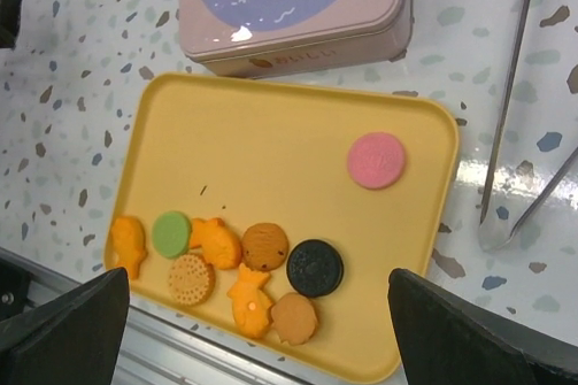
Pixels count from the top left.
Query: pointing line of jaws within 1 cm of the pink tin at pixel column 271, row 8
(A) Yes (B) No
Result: B
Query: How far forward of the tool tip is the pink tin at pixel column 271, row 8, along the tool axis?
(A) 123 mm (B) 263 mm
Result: B
